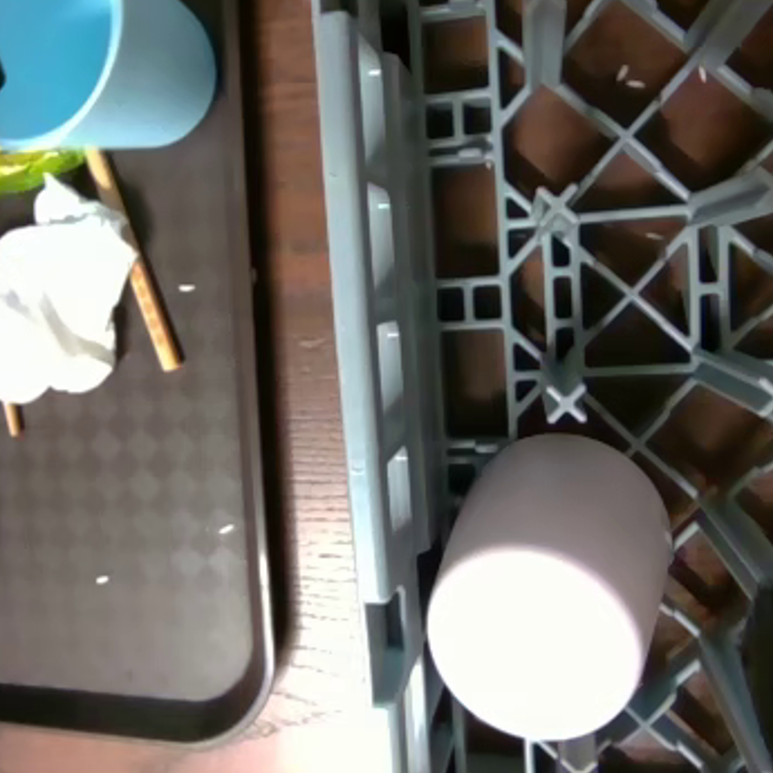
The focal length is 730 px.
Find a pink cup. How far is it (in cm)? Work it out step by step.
Pixel: (547, 581)
Edge pixels: (442, 555), (657, 617)
Size in pixels = sqrt((657 - 442)**2 + (617 - 555)**2) = 224 px
Physical size ~ 5.9 cm
Depth = focal length * physical size / size in pixels = 730 * 5.9 / 224 = 19.2 cm
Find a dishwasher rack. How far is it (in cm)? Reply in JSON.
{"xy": [742, 267], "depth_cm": 24.9}
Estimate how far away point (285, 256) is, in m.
0.298
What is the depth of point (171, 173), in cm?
30.1
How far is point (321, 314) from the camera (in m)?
0.299
